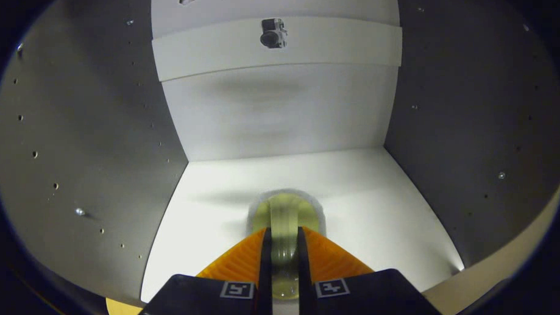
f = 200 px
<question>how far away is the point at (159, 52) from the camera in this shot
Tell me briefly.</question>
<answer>The camera is separated from the point at (159, 52) by 19.5 cm.</answer>
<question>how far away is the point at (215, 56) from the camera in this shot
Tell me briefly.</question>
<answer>The camera is separated from the point at (215, 56) by 21.1 cm.</answer>
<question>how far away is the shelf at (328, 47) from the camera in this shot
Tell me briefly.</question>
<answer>The camera is separated from the shelf at (328, 47) by 21.1 cm.</answer>
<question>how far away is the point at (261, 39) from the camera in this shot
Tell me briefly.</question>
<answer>The camera is separated from the point at (261, 39) by 20.2 cm.</answer>
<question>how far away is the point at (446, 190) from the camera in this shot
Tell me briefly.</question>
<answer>The camera is separated from the point at (446, 190) by 17.0 cm.</answer>
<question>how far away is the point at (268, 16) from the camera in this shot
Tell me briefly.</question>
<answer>The camera is separated from the point at (268, 16) by 18.3 cm.</answer>
